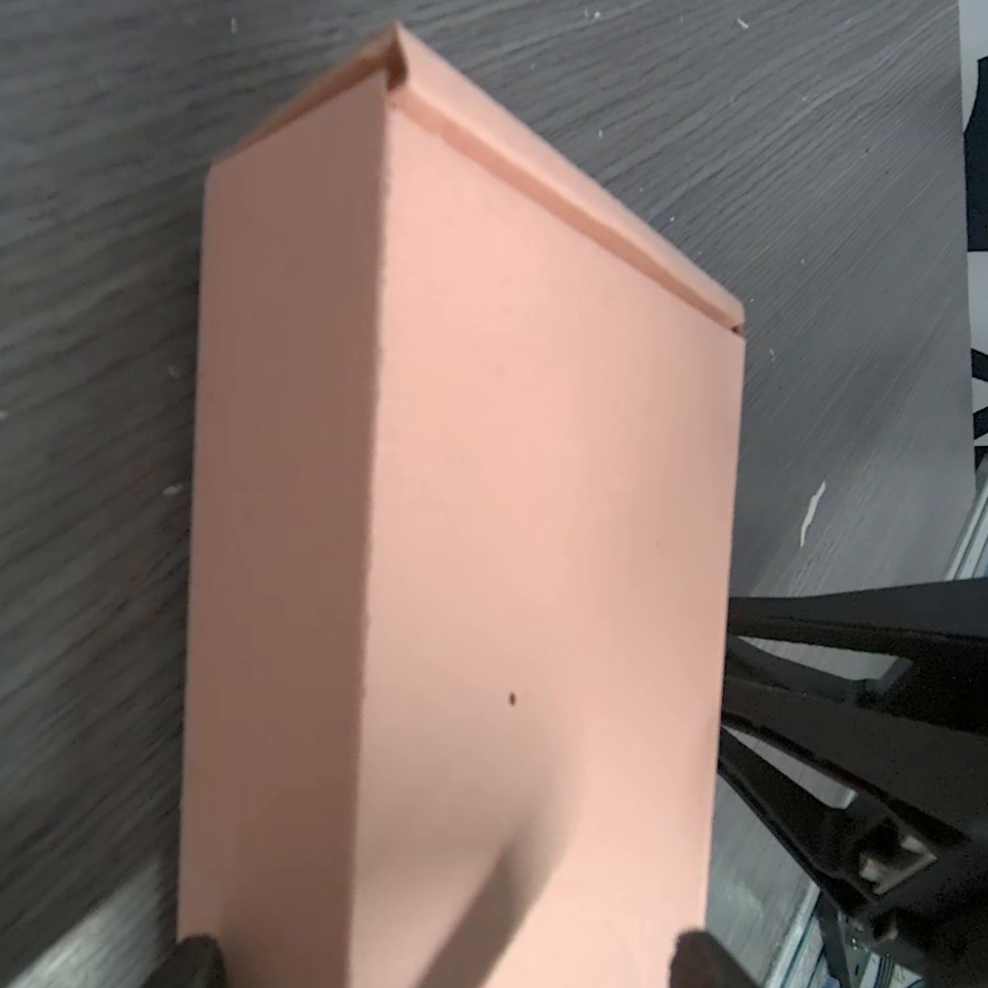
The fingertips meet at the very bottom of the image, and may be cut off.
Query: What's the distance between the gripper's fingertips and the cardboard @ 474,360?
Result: 78 millimetres.
